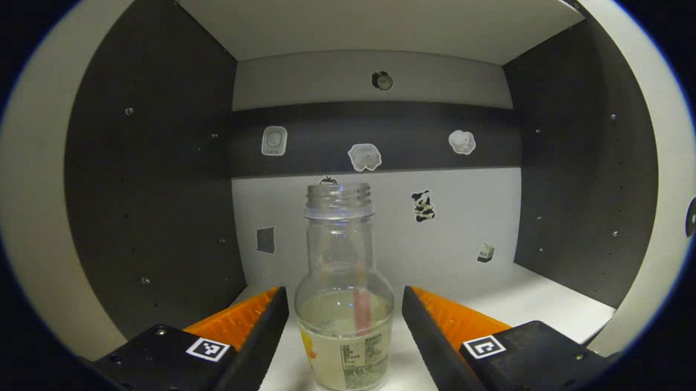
- Distance from camera: which is greater, the point at (x=427, y=258) or the upright bottle located at (x=345, y=303)?
- The point at (x=427, y=258)
- I need to know: is the point at (x=523, y=299) nearer the camera than the point at (x=437, y=265) is?
- Yes
- Find the depth of the point at (x=502, y=202). In millimeters, please. Roughly is fine.
- 348 millimeters
- How far would I have to move to get from the point at (x=296, y=273) to the upright bottle located at (x=345, y=303) in a straight line? In millimeters, please. Roughly is fine.
- 244 millimeters
- Depth estimate for the point at (x=358, y=86), please. In millimeters, please. Roughly is fine.
- 319 millimeters
- From where this photo was taken, how far away is the point at (x=296, y=273)? In millimeters, please. Roughly is fine.
- 338 millimeters
- For this image, determine the depth of the point at (x=262, y=219). In millimeters, please. Roughly is fine.
- 326 millimeters
